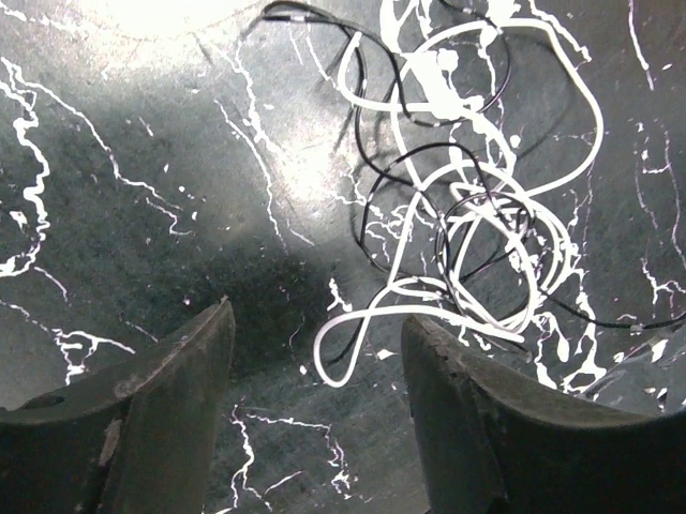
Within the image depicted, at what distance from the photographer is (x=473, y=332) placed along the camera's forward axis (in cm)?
20.6

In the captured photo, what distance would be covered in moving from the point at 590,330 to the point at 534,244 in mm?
66

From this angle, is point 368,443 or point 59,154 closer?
point 59,154

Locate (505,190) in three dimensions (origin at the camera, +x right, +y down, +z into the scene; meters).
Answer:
(0.065, -0.027, 0.188)

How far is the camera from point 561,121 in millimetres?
189

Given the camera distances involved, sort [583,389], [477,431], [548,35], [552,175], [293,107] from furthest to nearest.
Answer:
1. [583,389]
2. [552,175]
3. [548,35]
4. [293,107]
5. [477,431]

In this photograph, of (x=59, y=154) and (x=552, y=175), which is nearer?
(x=59, y=154)

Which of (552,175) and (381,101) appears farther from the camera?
(552,175)

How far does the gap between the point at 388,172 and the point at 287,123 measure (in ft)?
0.13

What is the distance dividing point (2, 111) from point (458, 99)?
0.14 metres

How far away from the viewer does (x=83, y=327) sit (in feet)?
0.47

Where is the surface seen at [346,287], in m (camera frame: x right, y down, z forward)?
(0.001, 0.011, 0.174)

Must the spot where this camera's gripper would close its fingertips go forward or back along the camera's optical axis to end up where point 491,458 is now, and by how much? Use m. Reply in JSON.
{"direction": "back", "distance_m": 0.079}

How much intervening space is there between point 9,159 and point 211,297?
71mm

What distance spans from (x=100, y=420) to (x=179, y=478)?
1.52 inches

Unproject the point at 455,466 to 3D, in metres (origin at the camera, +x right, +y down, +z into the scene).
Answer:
(0.021, 0.040, 0.088)

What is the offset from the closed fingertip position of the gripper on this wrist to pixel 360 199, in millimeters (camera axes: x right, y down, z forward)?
(16, -39, 17)

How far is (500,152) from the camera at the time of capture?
0.18 metres

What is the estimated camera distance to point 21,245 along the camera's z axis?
129 mm

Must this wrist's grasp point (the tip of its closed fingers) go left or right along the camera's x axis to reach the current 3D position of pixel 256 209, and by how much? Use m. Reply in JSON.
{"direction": "left", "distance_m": 0.019}

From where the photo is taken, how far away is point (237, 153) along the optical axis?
0.475 ft

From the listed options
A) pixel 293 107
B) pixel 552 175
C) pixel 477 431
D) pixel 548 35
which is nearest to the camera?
pixel 477 431

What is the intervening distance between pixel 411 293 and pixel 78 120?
0.13 m

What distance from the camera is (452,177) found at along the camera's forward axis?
6.98 inches

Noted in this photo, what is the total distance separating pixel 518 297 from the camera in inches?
8.24

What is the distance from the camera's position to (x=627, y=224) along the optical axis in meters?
0.22

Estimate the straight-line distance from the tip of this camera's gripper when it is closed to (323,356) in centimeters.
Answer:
3.6
